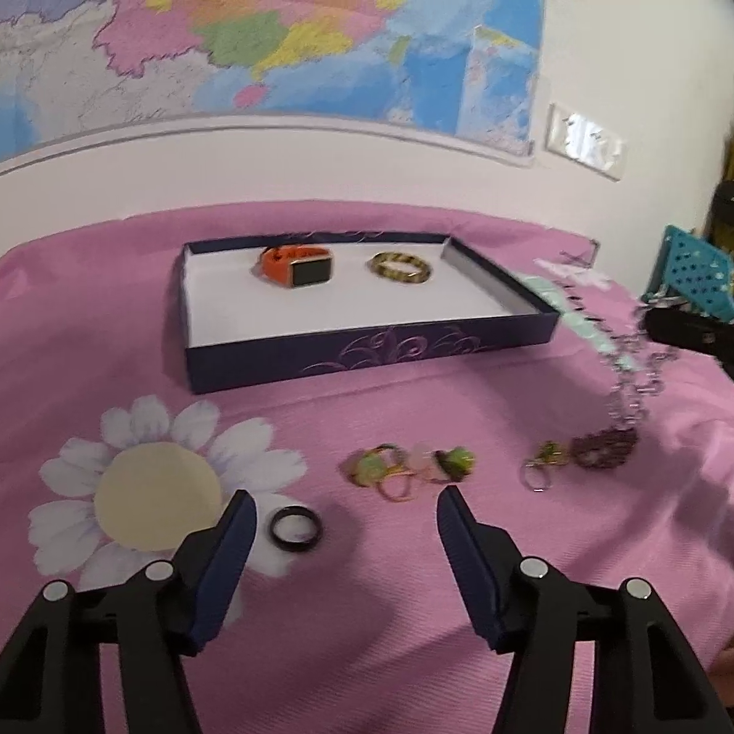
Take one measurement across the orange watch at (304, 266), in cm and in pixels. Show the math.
True size ~ 6.2 cm
Edge pixels: (261, 266), (332, 266)
Apparent size = 332 - 261 = 71 px
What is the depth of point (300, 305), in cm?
29.4
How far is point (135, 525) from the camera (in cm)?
14.0
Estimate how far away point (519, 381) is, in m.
0.25
